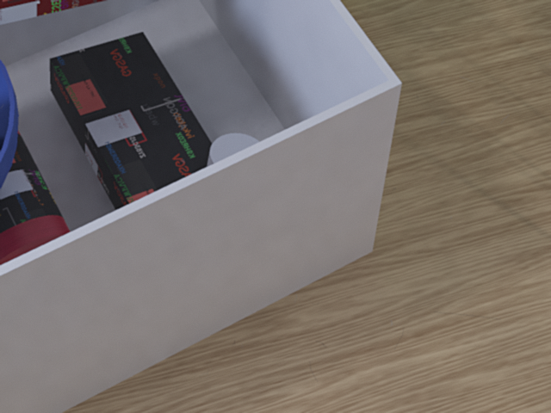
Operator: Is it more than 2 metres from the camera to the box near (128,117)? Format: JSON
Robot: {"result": false}
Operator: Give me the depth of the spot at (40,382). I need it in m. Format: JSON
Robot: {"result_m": 0.639}
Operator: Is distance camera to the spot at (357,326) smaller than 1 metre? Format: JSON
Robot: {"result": true}
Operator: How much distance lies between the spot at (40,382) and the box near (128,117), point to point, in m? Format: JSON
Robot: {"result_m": 0.217}
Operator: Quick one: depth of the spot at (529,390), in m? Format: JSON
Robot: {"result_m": 0.703}
